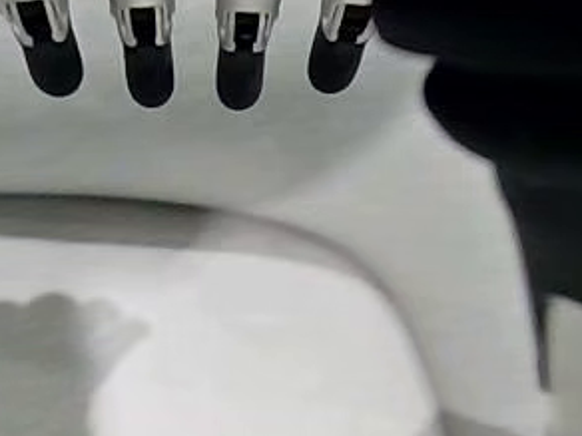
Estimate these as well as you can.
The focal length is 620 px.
**Is the surface at [112, 295] nearer the camera than the surface at [507, 401], or is it the reverse? Answer in a sentence.**
Pretty sure it's the surface at [112, 295].

**From this vantage point, how far off is the surface at [483, 363]? Roughly is fine. Answer in a sentence.**
The depth is 50 cm.

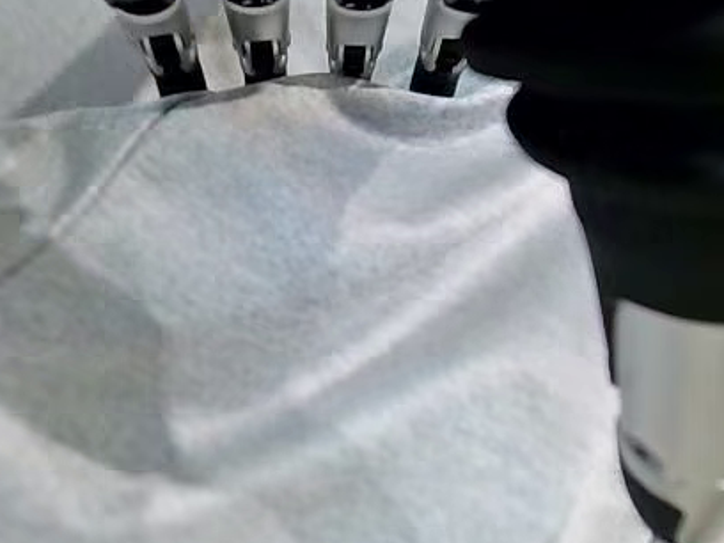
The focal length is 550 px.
**Is the surface at [48, 522] nearer the camera than the surface at [259, 428], or is it the reverse? Answer in a sentence.**
Pretty sure it's the surface at [48, 522].

**From this vantage point, how far off is the surface at [605, 279]? Roughly is fine. Answer in a sentence.**
The depth is 8 cm.

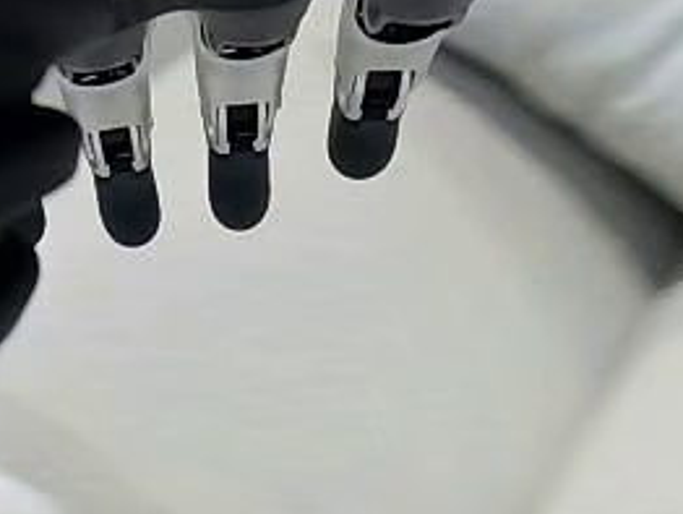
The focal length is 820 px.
**Is the surface at [63, 217] nearer the camera than the surface at [238, 176], or is it the reverse? Answer in a sentence.**
Pretty sure it's the surface at [238, 176].

**From this vantage point, how far off is the surface at [499, 152]? Roughly is fine. Answer in a sentence.**
The depth is 61 cm.

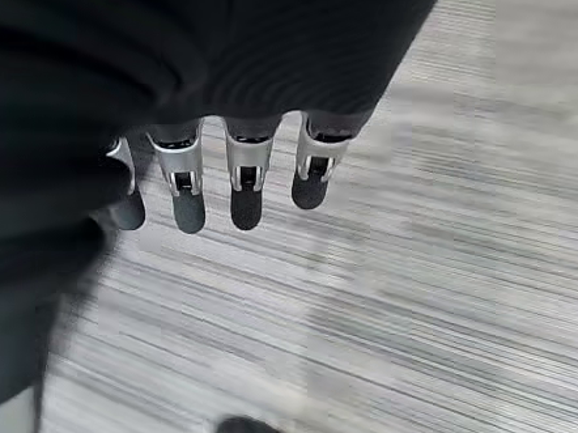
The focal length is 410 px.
**Is the surface at [370, 18] nearer the camera than the surface at [319, 410], or is it the reverse? Answer in a sentence.**
Pretty sure it's the surface at [370, 18].

**From this vantage point, how far off is the surface at [187, 107]? Roughly is fine. Answer in a sentence.**
The depth is 8 cm.

